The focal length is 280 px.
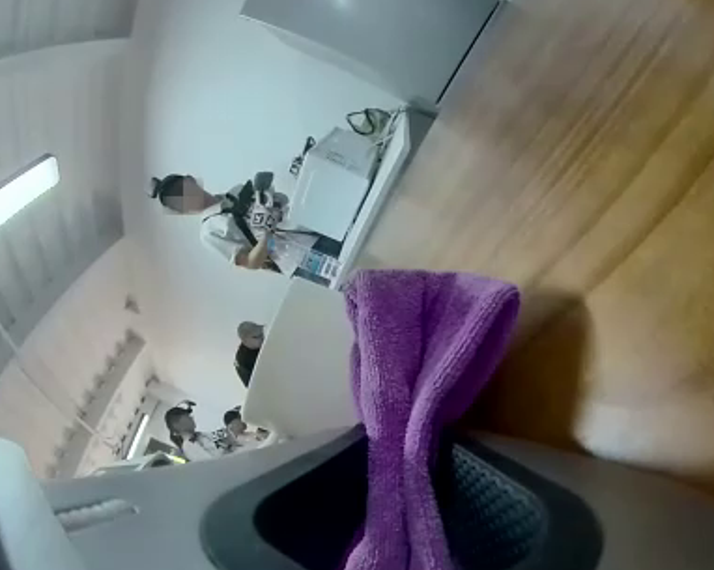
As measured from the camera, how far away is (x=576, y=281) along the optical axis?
3.46 inches

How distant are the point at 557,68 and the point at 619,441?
0.239m

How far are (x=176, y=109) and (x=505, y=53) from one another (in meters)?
2.361

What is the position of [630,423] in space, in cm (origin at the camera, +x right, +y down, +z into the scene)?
(7.3, 3.9, 5.0)

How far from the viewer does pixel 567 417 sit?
2.80 inches

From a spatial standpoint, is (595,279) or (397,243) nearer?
(595,279)

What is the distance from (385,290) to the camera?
111mm

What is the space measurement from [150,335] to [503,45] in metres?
4.760

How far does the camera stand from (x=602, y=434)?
0.187ft

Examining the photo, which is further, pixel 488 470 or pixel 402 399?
pixel 402 399

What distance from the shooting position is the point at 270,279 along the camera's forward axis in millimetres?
2624

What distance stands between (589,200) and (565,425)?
0.092 metres

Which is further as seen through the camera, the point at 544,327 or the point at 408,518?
the point at 544,327

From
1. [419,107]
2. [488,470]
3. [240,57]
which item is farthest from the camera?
[240,57]

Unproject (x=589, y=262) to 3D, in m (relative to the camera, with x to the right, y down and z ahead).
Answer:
(0.087, -0.009, 0.084)

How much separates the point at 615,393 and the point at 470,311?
56mm

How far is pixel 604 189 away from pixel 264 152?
2.167 meters

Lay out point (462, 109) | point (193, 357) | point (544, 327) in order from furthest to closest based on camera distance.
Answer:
point (193, 357), point (462, 109), point (544, 327)

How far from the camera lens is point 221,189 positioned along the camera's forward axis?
84.35 inches

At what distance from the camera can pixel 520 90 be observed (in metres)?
0.193

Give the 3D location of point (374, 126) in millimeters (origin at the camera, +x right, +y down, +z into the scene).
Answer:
(78, -910, 1505)

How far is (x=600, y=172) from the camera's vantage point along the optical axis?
0.293 feet

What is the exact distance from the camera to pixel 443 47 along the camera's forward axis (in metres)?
0.874
